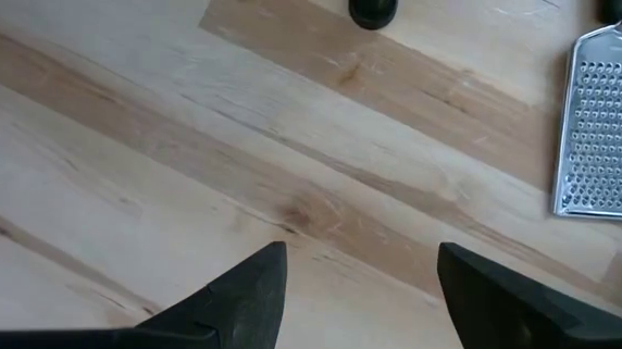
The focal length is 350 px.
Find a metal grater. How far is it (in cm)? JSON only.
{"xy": [607, 124], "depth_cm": 21.1}
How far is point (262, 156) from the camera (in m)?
0.22
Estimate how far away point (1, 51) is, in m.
0.23
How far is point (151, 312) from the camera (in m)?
0.23
